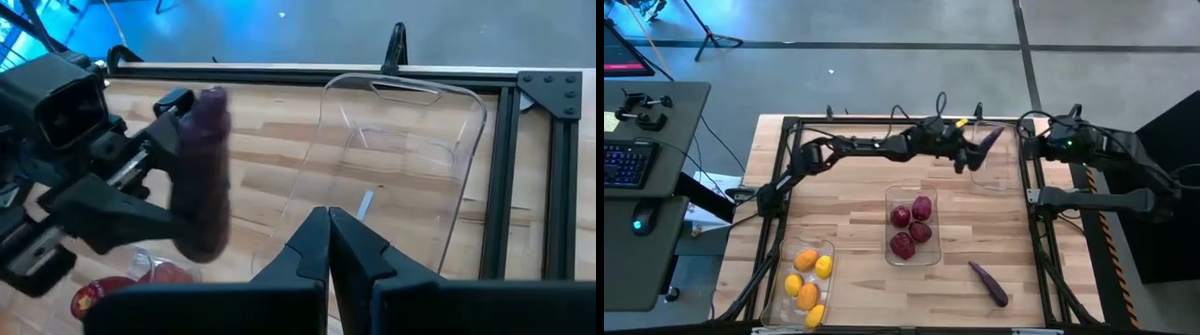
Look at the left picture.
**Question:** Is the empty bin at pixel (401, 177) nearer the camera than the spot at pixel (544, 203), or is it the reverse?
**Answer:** Looks like the spot at pixel (544, 203).

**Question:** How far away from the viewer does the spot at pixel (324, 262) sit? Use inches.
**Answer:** I'd estimate 2.6 inches.

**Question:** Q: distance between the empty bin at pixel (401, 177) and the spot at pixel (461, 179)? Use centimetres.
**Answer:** About 7.0 centimetres, straight-line.

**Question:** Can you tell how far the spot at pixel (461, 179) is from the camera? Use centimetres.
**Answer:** About 36.5 centimetres.

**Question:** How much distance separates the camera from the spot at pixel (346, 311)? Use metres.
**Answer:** 0.081 metres or so.

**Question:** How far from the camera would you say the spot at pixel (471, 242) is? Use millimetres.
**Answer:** That's 339 millimetres.

